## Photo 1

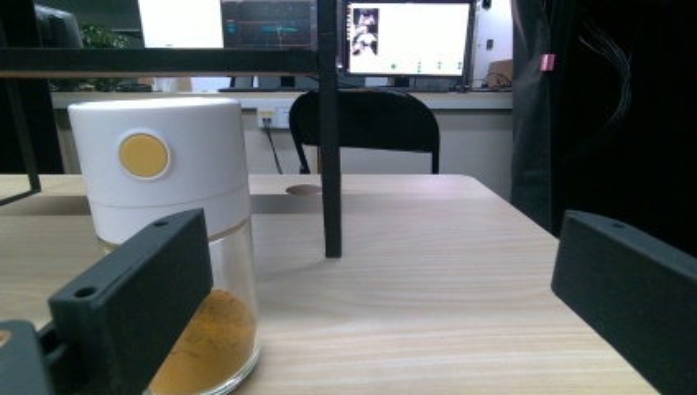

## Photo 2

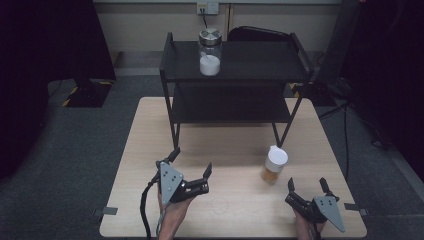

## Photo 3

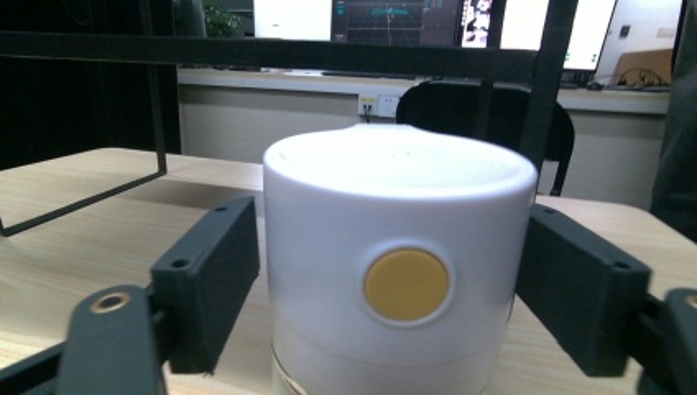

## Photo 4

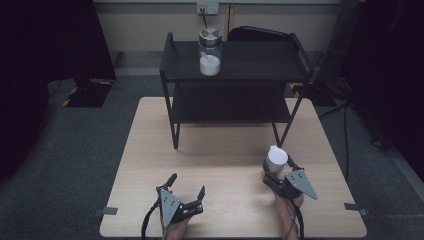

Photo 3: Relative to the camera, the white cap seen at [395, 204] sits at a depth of 6.4 cm.
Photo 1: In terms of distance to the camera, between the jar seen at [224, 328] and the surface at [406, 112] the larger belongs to the surface at [406, 112].
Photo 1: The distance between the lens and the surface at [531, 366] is 18.1 cm.
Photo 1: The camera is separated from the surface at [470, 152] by 161.6 cm.
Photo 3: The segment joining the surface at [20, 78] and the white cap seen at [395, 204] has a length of 167.3 cm.
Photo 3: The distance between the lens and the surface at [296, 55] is 23.4 cm.
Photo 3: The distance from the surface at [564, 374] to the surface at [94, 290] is 30.1 cm.
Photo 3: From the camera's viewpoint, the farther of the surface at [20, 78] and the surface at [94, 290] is the surface at [20, 78].
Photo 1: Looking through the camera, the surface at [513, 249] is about 32.2 cm away.
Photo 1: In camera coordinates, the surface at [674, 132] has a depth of 103.2 cm.
